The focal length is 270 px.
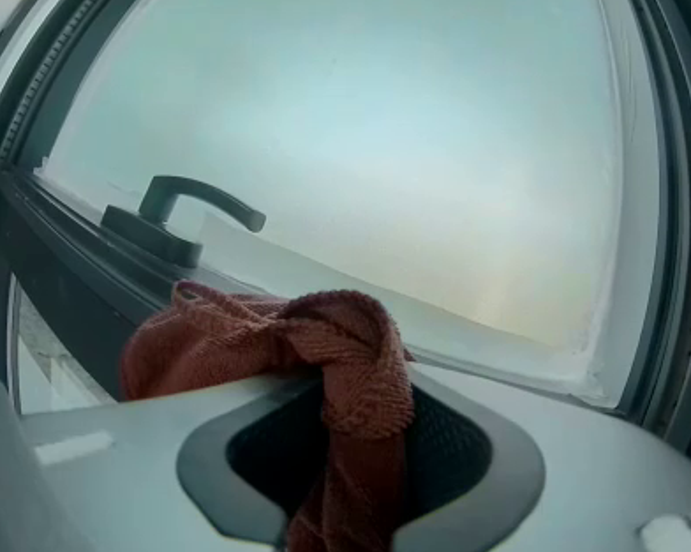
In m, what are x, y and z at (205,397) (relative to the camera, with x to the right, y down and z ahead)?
(-0.041, 0.036, 0.072)

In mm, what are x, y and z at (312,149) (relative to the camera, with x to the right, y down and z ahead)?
(-28, -105, 205)

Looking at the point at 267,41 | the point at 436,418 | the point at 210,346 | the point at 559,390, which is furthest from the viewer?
the point at 267,41

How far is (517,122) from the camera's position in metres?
0.176

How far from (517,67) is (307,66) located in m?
0.204

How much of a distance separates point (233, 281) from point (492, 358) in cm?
20.6

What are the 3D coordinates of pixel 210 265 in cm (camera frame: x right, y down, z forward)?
(-11.5, -0.7, 21.6)

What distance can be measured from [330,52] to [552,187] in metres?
0.240

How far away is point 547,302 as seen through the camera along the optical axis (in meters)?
0.174

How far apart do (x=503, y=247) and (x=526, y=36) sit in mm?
230

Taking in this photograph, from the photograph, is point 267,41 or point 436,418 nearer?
point 436,418

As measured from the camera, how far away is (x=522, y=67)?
17.3 cm

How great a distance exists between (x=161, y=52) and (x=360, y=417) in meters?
0.462

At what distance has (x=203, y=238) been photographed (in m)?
0.219

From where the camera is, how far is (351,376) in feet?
0.261

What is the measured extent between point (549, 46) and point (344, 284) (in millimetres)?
315

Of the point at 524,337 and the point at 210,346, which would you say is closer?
the point at 210,346

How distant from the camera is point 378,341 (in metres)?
0.082

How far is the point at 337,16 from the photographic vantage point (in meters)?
0.204

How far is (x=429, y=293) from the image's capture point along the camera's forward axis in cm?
19.0

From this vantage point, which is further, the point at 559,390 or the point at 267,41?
the point at 267,41

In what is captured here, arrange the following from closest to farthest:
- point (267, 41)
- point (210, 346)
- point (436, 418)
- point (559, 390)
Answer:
1. point (436, 418)
2. point (210, 346)
3. point (559, 390)
4. point (267, 41)

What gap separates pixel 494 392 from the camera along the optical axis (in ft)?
0.240
